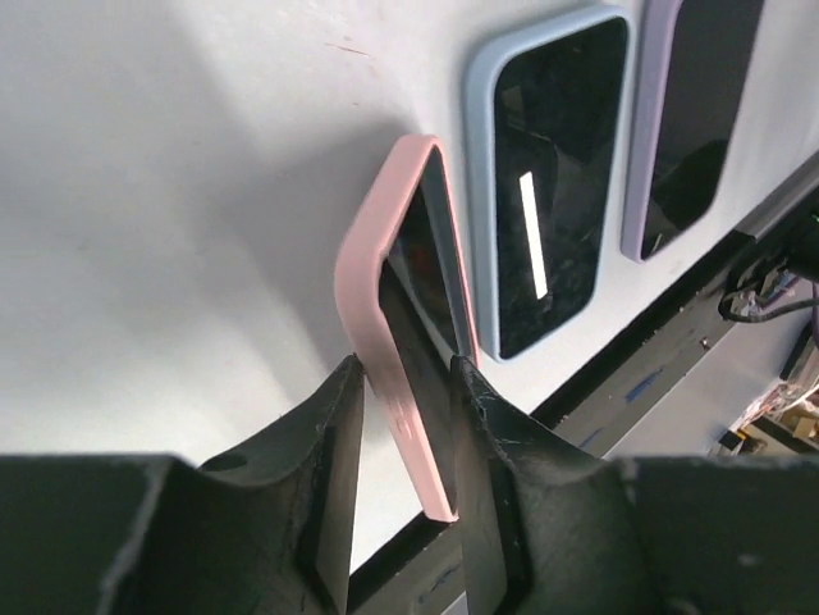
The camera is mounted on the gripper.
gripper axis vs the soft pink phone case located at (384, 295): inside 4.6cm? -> yes
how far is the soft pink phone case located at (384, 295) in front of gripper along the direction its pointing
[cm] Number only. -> 0.7
